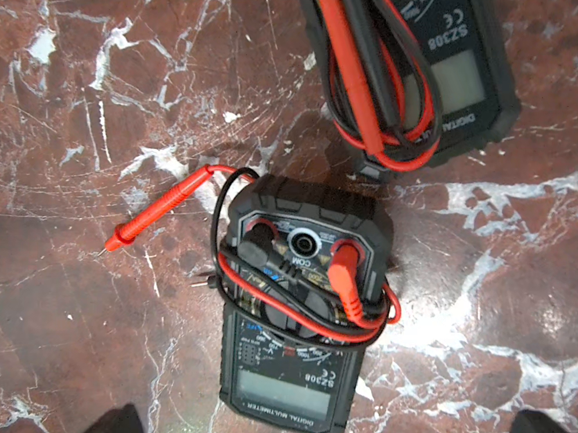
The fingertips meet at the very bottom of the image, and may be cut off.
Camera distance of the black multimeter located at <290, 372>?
18.0 centimeters
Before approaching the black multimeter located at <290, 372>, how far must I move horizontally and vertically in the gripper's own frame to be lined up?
1.6 centimeters to the left / 5.8 centimeters down
